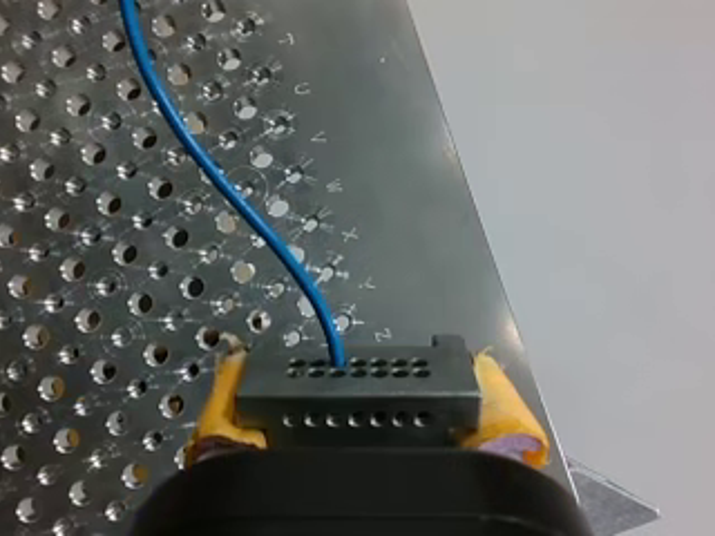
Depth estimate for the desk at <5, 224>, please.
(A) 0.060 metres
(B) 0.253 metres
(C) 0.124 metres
(B) 0.253 metres
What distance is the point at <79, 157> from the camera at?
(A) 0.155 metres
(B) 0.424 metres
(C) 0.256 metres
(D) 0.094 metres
(C) 0.256 metres
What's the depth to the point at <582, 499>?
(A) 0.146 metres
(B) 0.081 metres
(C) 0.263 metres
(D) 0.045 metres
(C) 0.263 metres
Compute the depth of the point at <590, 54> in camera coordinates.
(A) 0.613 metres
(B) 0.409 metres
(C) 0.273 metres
(C) 0.273 metres
